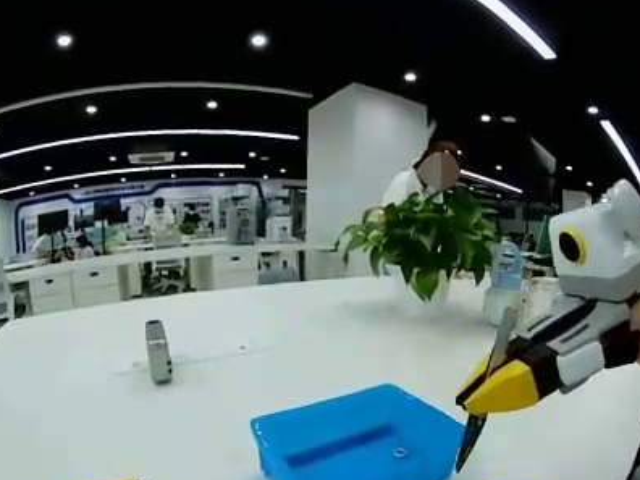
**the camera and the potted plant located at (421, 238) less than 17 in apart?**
No.

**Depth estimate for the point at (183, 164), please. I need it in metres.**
5.300 m.

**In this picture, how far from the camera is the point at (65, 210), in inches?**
160.8 in.

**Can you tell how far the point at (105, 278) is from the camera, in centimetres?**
219.6 cm.

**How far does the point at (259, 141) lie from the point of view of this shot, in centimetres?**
547.3 cm.

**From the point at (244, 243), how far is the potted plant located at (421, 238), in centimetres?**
285.0 cm.

